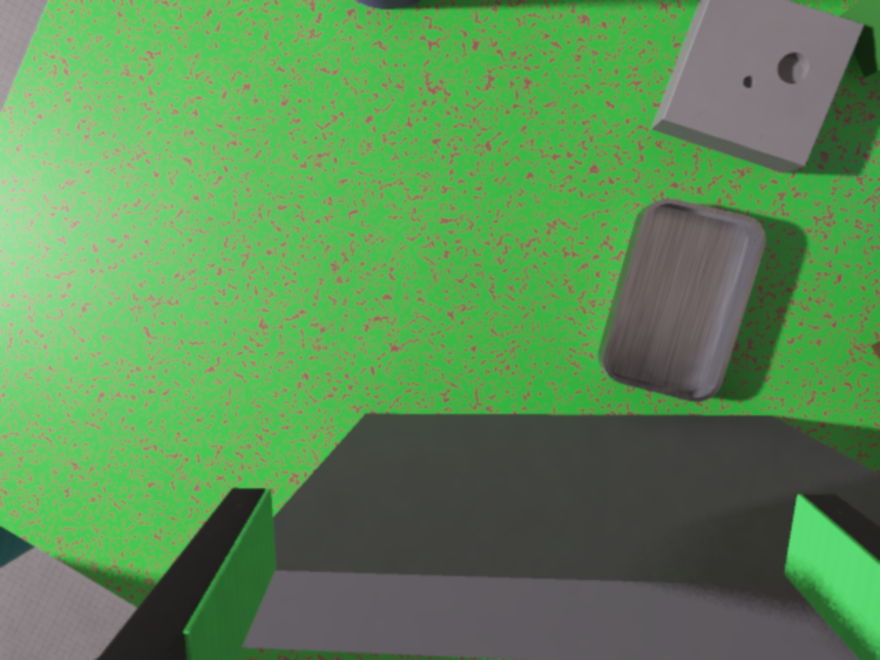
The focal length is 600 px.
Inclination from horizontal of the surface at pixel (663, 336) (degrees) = 0 degrees
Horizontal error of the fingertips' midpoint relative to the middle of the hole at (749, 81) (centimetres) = 16 cm
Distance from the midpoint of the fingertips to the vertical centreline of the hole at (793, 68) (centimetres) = 18 cm
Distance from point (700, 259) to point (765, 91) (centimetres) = 8 cm
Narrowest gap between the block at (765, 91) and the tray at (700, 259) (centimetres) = 3 cm
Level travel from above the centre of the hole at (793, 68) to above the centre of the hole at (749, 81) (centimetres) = 2 cm
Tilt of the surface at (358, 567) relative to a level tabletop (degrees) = 88 degrees
